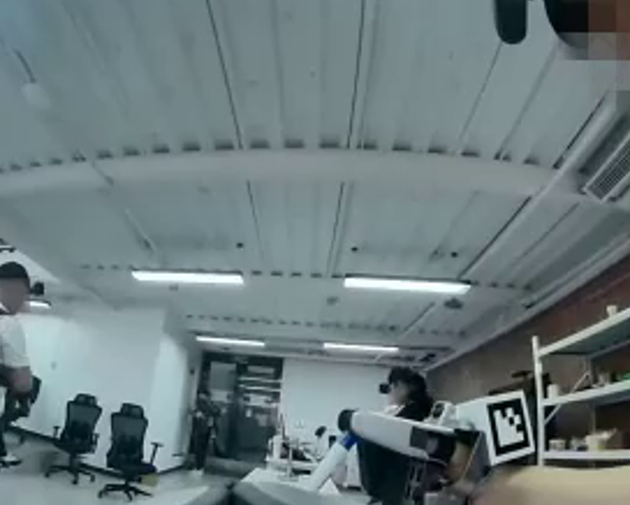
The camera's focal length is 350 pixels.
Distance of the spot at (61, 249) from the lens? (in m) 3.552 m
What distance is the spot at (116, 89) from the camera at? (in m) 1.843 m
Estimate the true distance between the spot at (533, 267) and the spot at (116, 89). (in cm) 419.8 cm
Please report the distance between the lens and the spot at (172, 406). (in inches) 166.3 in
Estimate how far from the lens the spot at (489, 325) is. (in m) 4.692 m
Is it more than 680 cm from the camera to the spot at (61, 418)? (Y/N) N
